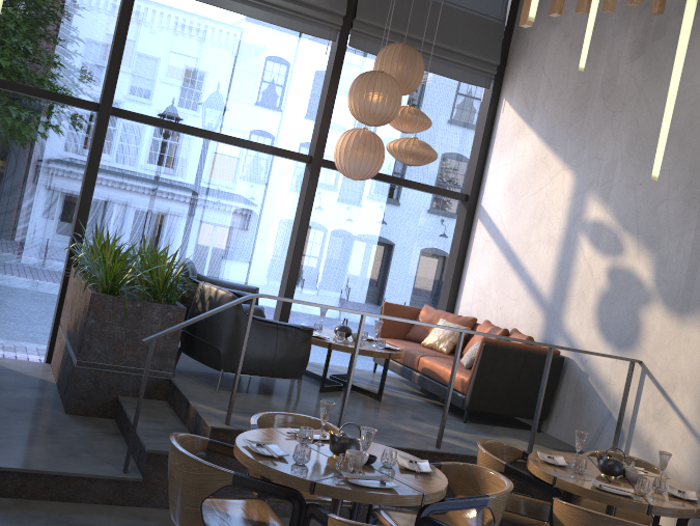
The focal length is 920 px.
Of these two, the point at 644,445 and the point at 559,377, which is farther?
the point at 559,377

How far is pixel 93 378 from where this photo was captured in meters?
6.87

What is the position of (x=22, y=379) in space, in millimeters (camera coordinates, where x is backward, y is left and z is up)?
(-7672, 2653, -941)

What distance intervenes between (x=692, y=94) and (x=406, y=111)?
2538 mm

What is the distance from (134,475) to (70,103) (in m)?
4.02

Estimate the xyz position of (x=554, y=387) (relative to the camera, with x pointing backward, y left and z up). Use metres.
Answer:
(-7.85, -1.76, -1.07)

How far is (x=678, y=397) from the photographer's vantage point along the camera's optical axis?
21.6 ft

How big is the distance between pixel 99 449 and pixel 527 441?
10.9 ft

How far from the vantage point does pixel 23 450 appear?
5.75 meters

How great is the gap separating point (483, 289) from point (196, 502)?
5.66 meters

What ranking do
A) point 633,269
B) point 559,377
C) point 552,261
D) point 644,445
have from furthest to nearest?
point 552,261 → point 559,377 → point 633,269 → point 644,445

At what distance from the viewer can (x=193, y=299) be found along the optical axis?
8.06 meters

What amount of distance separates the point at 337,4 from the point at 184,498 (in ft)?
19.9

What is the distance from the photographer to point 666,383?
22.0 ft

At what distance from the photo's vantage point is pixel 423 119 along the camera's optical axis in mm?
8363

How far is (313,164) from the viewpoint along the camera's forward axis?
9199 millimetres

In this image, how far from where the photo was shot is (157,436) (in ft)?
19.7

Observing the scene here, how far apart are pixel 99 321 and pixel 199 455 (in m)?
1.59

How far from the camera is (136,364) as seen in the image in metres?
6.97

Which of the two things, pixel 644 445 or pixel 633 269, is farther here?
pixel 633 269

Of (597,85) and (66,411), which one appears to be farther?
(597,85)

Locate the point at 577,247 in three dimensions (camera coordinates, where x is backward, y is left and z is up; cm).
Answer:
(-806, -202, 14)

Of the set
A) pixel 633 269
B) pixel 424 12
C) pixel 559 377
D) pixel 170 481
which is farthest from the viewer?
pixel 424 12
